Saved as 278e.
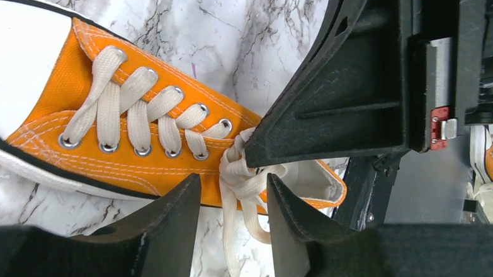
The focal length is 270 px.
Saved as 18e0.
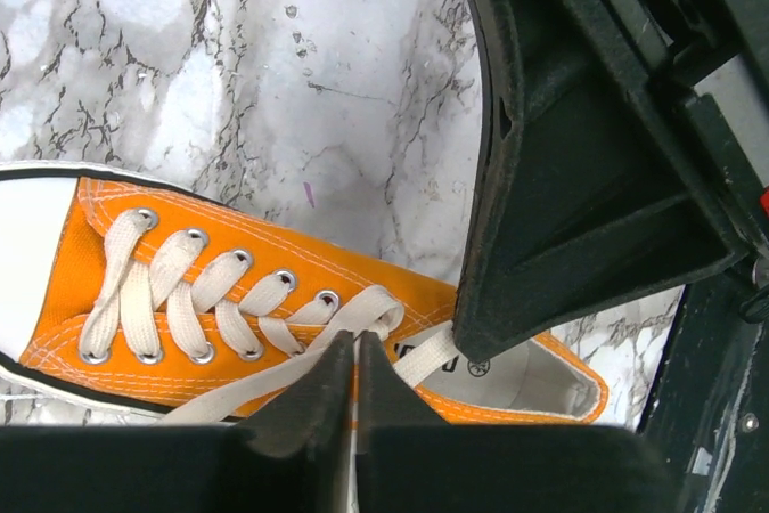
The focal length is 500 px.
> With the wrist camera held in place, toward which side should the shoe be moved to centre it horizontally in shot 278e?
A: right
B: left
A
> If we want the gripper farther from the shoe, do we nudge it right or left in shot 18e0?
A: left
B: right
B
